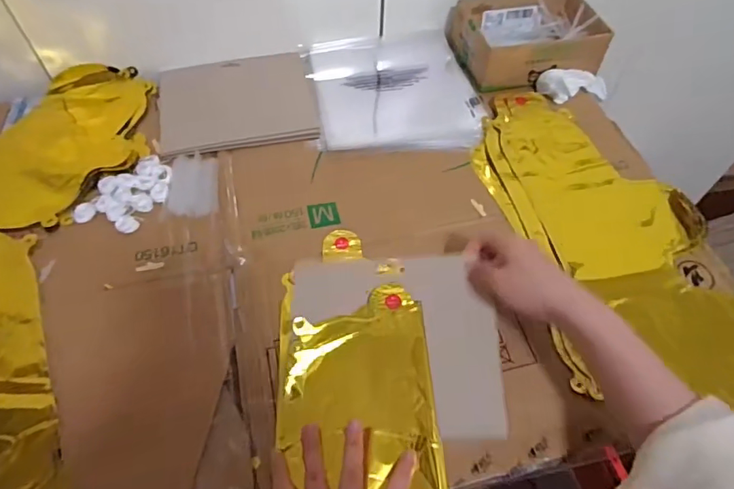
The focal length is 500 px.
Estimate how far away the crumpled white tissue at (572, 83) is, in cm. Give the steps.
Opposite edges: (535, 86), (606, 86)
Actual span ≈ 9.8 cm
Apparent span = 606 − 535 = 71 px
Depth = focal length × actual span ÷ apparent span = 500 × 9.8 ÷ 71 = 69.0 cm
